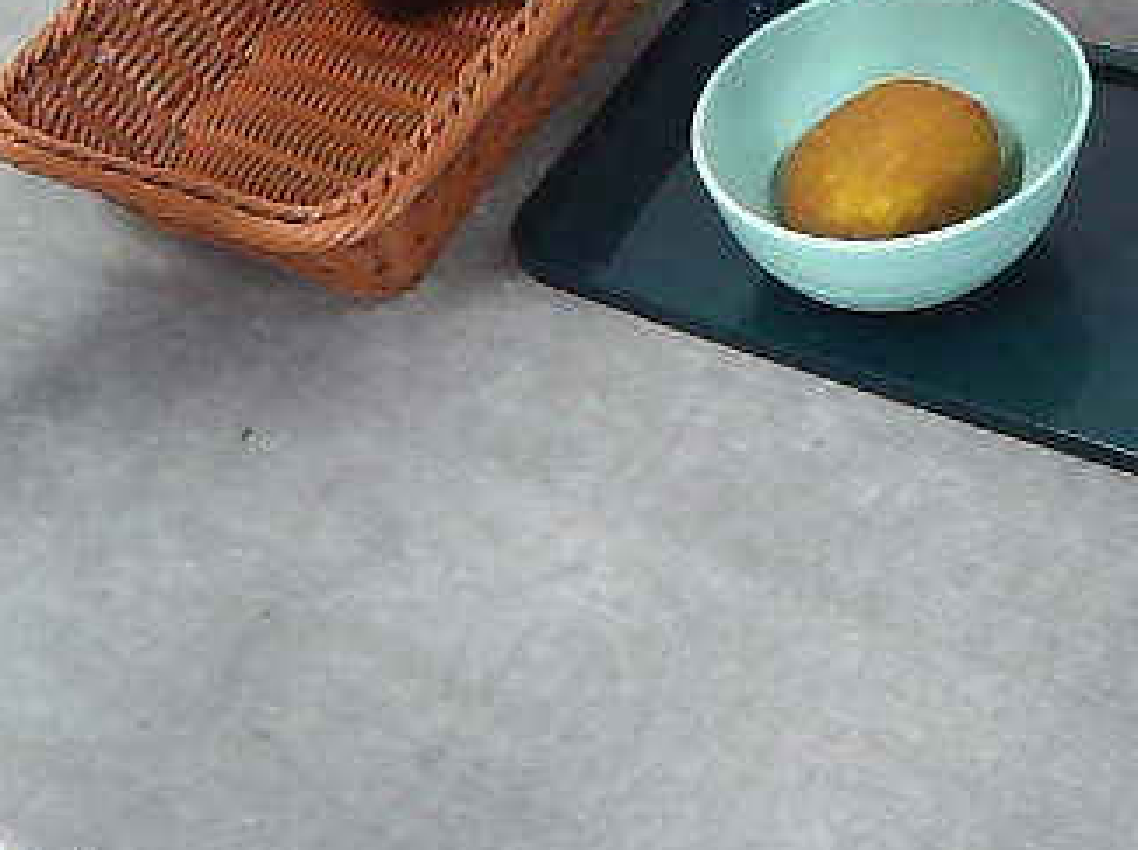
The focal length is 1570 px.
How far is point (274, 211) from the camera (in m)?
0.509
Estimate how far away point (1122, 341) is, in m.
0.483
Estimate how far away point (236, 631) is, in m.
0.492
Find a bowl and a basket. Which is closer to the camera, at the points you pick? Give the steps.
Bowl: pixel (961, 33), depth ~ 50.8 cm
Basket: pixel (211, 85), depth ~ 63.5 cm
Compare the depths: 50.8 < 63.5
Closer to the camera: bowl
